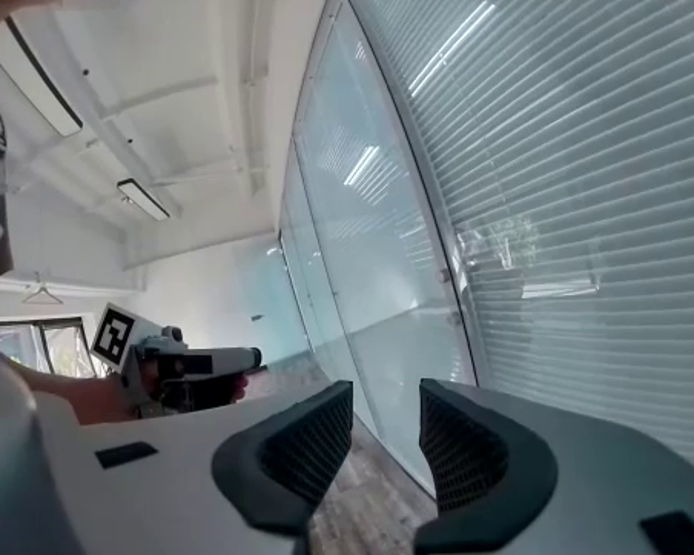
Of the two, the point at column 240, row 132 and the point at column 198, row 166, the one nearest the camera is the point at column 240, row 132.
Of the two, the point at column 369, row 463 and the point at column 234, row 326, the one nearest the camera is the point at column 369, row 463.
Of the two, the point at column 298, row 126 and the point at column 309, row 131, the one nearest the camera is the point at column 309, row 131.
Along the camera's viewing axis, the point at column 281, row 69 is 4.6 ft out.
The real-world distance between the point at column 234, row 326 and the point at column 198, row 166 is approximately 9.1 ft.
